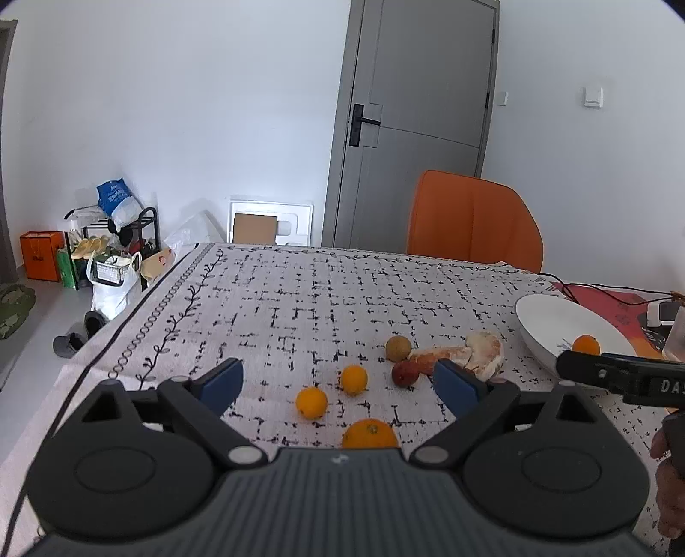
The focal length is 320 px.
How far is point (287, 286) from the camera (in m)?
0.420
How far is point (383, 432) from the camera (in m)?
0.194
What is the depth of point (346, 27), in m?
1.279
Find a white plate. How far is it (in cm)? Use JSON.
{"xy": [552, 321], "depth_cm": 38.9}
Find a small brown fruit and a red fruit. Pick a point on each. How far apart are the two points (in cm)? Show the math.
Small brown fruit: pixel (398, 347), depth ≈ 30.4 cm
Red fruit: pixel (405, 372), depth ≈ 27.3 cm
Difference across the image ≈ 1.7 cm
Depth difference = 30.4 − 27.3 = 3.1 cm
Straight-line distance = √(difference across the image² + depth difference²) = √(1.7² + 3.1²) = 3.5 cm
